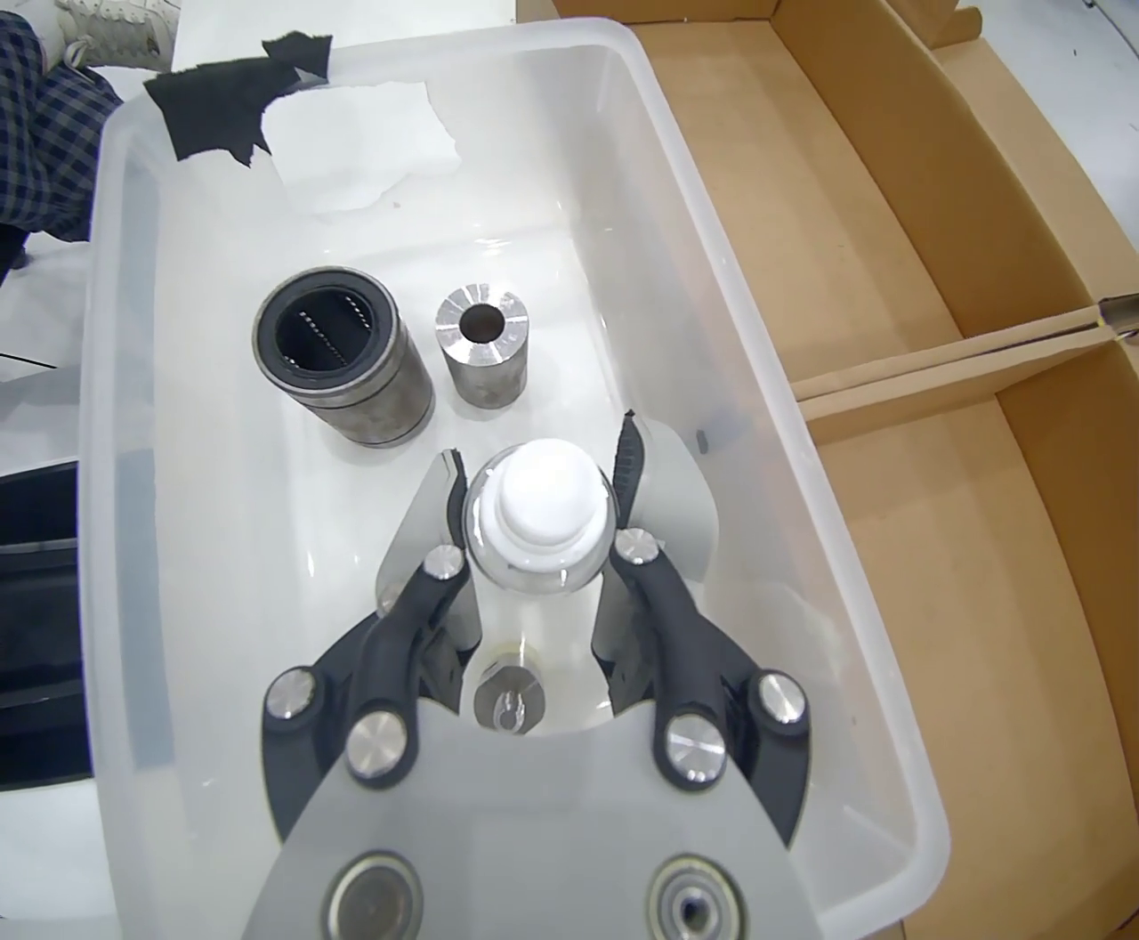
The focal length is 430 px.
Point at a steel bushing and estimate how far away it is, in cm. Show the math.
Location: (482, 352)
Opposite edges: (438, 344), (527, 348)
Span in the image = √((527 − 438)² + (348 − 344)²) = 89 px
True span ≈ 3.6 cm
Depth = focal length × true span / span in the image = 430 × 3.6 / 89 = 17.4 cm
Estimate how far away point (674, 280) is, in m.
0.158
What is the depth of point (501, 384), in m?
0.189
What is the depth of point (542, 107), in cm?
17.6
